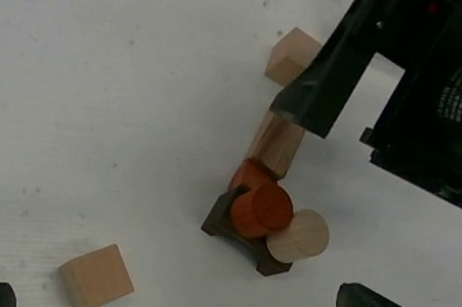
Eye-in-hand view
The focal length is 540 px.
Quick one: is the orange cylinder at x=262, y=213 under 0.7 inches wide?
no

Depth reading at the orange cylinder at x=262, y=213? Say it as you would aloud.
thirteen inches

